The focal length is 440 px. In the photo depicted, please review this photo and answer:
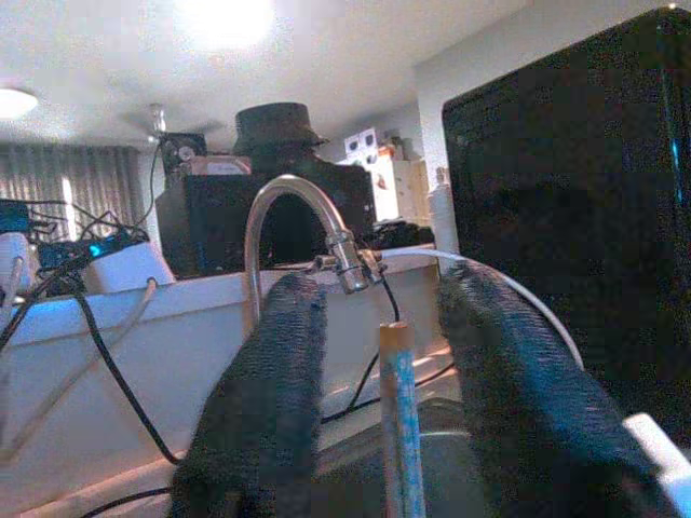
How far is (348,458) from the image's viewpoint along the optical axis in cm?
54.1

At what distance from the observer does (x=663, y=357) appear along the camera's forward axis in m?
0.478

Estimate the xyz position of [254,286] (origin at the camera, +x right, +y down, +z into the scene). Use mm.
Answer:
(-110, 30, 518)

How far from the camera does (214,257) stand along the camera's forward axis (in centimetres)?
63.1

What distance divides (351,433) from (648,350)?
37.3 cm

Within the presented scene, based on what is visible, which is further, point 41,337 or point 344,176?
point 344,176

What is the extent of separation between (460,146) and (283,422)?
635 mm

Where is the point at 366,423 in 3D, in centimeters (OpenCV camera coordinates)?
(2.7, 22.8, 61.4)

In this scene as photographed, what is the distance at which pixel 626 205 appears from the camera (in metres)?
0.476

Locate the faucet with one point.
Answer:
(255, 244)

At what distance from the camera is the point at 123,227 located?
18.60 inches

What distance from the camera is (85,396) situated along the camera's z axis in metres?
0.440

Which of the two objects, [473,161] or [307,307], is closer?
[307,307]

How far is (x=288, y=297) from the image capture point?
8.9cm

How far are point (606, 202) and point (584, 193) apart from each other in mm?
26

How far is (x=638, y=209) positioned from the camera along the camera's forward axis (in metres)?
0.468

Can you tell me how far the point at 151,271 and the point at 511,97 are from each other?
1.597ft

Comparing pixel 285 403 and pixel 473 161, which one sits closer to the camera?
pixel 285 403
